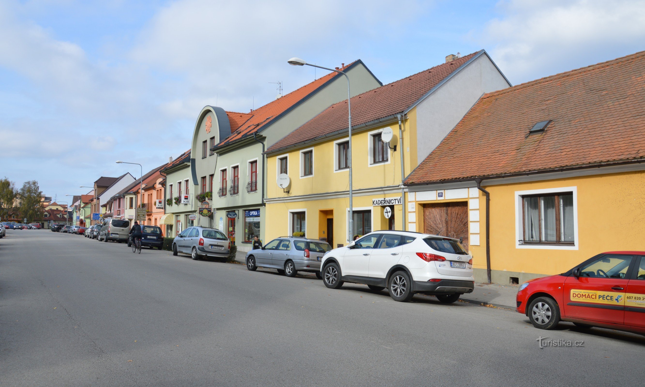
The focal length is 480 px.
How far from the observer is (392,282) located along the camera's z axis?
38.5 ft

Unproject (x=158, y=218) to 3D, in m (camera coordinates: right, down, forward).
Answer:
(-17.47, 2.62, 51.44)

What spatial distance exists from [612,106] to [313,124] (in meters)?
15.3

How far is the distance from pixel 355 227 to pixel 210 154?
744 inches

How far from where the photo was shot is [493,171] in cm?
1514

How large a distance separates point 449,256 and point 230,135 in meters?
26.2

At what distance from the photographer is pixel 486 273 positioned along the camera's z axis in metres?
15.2

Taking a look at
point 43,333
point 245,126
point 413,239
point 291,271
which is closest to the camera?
point 43,333

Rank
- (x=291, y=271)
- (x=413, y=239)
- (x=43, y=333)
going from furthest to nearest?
(x=291, y=271) > (x=413, y=239) > (x=43, y=333)

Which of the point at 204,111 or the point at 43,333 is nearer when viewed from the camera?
the point at 43,333

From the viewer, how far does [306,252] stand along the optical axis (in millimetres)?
16859

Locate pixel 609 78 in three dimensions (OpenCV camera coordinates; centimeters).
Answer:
(961, -384, 1611)

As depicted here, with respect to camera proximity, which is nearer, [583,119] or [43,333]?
[43,333]

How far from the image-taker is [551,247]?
13.6 metres

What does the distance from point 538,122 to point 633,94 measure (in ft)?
8.95

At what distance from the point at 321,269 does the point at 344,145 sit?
9.18 m

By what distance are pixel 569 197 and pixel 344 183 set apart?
9.87 m

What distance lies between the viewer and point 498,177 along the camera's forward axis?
15.0m

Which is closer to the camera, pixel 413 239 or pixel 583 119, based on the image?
pixel 413 239

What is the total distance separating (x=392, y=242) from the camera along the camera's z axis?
474 inches

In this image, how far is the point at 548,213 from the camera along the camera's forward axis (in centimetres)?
1405

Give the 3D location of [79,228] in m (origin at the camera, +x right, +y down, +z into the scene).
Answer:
(-38.47, 5.60, 76.19)

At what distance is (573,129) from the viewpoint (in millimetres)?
14594
